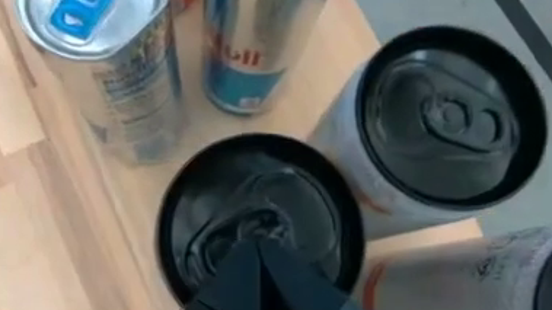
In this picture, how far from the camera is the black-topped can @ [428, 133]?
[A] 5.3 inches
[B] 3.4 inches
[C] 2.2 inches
[A]
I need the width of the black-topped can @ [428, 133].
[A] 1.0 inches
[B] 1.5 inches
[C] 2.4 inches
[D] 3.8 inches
[C]
